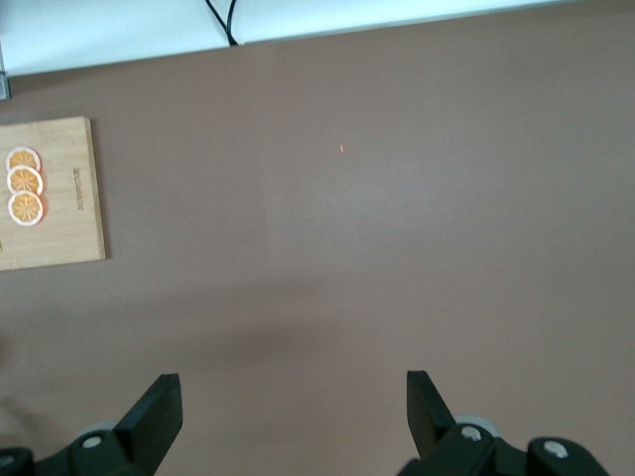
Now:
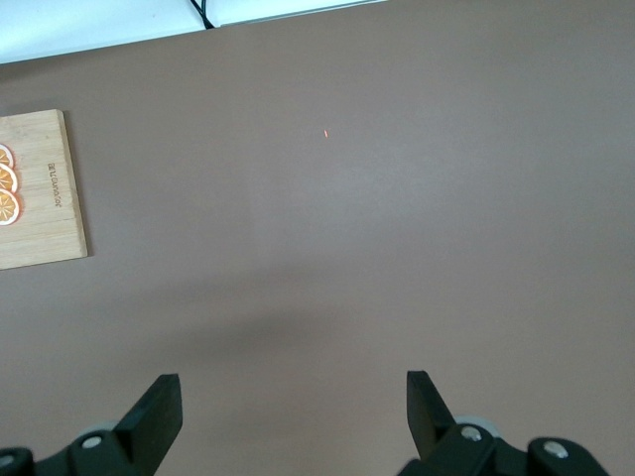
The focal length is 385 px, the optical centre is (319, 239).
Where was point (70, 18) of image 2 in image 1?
[103, 32]
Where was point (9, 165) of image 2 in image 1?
[36, 168]
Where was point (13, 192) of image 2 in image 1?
[38, 195]
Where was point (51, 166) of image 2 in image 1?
[75, 170]
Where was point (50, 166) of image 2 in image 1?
[74, 170]
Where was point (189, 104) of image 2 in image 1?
[210, 116]
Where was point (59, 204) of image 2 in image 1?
[81, 208]
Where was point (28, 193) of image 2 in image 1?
[52, 196]
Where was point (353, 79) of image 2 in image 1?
[369, 98]
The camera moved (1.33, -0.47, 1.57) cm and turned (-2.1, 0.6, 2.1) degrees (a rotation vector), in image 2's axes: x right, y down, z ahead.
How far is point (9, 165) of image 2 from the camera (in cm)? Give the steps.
Match in image 1: (36, 168)
Lens distortion: small
Without the rotation = (36, 168) rotated by (2.1, -0.6, -2.1) degrees = (25, 163)
Parallax in x = 25 - 9 = 16 px
Pixels from centre = 25 - 319 = -294 px
Depth = (focal length * move right - pixels from centre * move ahead) / parallax = (385 * 1.33 - (-294) * 1.57) / 16 = (512.05 - (-461.58)) / 16 = 973.63 / 16 = 60.9 cm
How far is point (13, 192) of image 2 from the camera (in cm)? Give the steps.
Match in image 1: (38, 195)
Lens distortion: small
Without the rotation = (38, 195) rotated by (2.1, -0.6, -2.1) degrees = (29, 191)
Parallax in x = 29 - 13 = 16 px
Pixels from centre = 29 - 319 = -290 px
Depth = (focal length * move right - pixels from centre * move ahead) / parallax = (385 * 1.33 - (-290) * 1.57) / 16 = (512.05 - (-455.3)) / 16 = 967.35 / 16 = 60.5 cm
